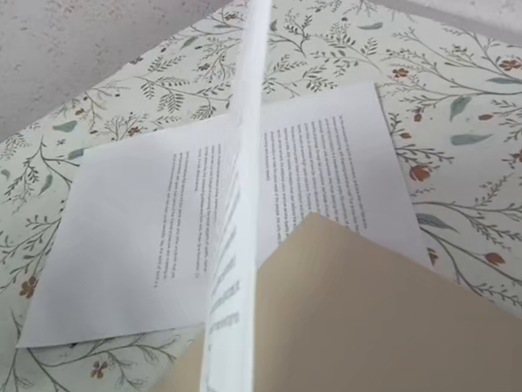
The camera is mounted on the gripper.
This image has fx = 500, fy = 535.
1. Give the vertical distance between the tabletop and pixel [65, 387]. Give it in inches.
0.0 inches
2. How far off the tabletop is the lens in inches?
11.4 inches
